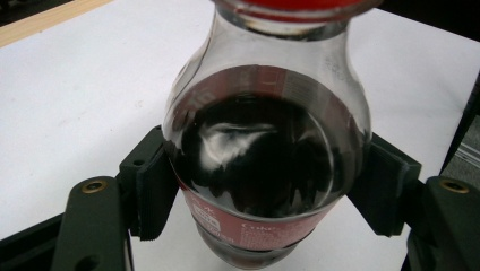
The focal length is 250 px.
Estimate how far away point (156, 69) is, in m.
0.301
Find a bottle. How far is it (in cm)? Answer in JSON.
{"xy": [267, 132], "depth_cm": 6.5}
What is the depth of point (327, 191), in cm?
7.2
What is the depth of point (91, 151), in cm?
23.1
